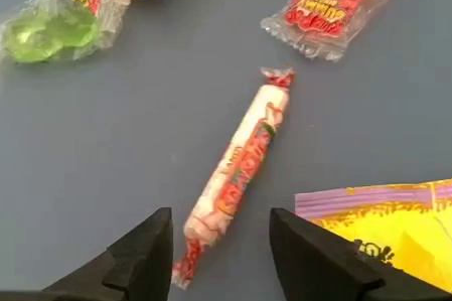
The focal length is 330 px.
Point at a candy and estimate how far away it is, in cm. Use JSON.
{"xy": [218, 201], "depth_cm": 11.5}
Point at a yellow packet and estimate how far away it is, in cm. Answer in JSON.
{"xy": [433, 227], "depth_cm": 10.3}
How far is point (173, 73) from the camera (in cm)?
14.1
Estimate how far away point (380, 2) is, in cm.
13.4
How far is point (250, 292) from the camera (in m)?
0.113
